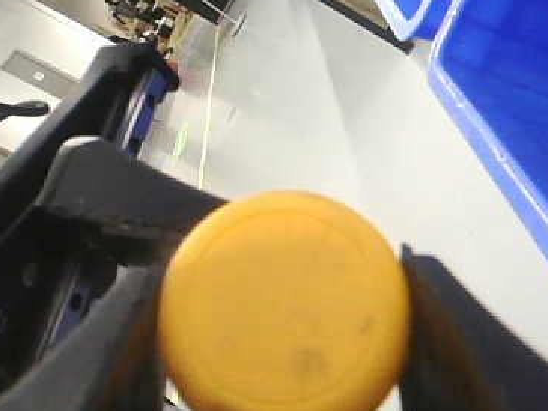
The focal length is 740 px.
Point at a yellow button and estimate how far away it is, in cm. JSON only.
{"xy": [283, 304], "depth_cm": 10.2}
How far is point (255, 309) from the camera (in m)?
0.102
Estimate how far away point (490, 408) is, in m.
0.075
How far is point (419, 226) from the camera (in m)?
2.055
